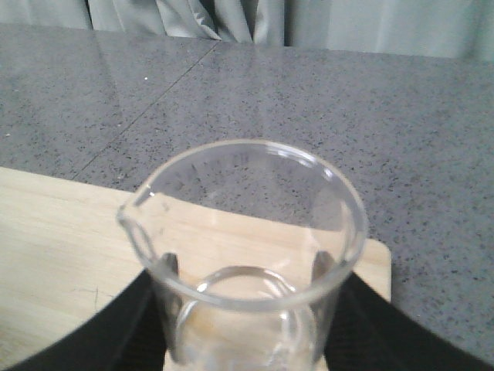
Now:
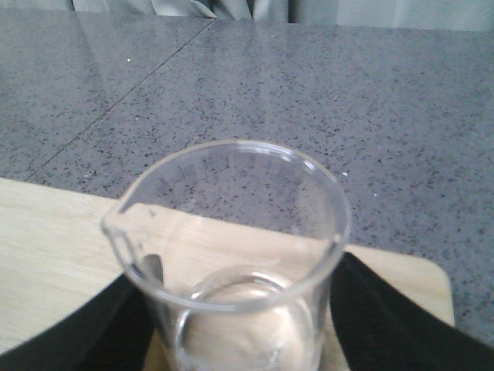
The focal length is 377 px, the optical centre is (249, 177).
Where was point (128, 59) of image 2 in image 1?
[145, 78]
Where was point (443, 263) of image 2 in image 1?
[393, 246]
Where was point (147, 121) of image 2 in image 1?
[165, 133]
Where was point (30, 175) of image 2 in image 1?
[74, 176]
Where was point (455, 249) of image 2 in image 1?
[403, 236]
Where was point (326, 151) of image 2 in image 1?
hidden
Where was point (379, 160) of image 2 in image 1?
[352, 168]
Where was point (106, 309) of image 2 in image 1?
on the gripper
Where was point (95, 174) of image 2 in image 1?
[126, 176]
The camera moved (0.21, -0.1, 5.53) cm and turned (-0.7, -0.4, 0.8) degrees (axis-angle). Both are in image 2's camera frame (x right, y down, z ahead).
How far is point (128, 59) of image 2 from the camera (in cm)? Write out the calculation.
In image 1: (145, 78)
Lens distortion: small
Without the rotation = (145, 78) rotated by (0.7, 0.4, -0.8) degrees = (146, 75)
Disparity in x = 146 - 128 = 18 px
Pixels from centre = 146 - 249 = -103 px
Depth = (focal length * move right - pixels from centre * move ahead) / disparity = (377 * 0.21 - (-103) * 5.53) / 18 = (79.17 - (-569.59)) / 18 = 648.76 / 18 = 36.0 cm
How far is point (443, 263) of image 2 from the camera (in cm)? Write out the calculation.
In image 1: (393, 246)
Lens distortion: small
Without the rotation = (393, 246) rotated by (0.7, 0.4, -0.8) degrees = (397, 239)
Disparity in x = 397 - 443 = -46 px
Pixels from centre = 397 - 249 = 148 px
Depth = (focal length * move right - pixels from centre * move ahead) / disparity = (377 * 0.21 - 148 * 5.53) / (-46) = (79.17 - 818.44) / (-46) = -739.27 / (-46) = 16.1 cm
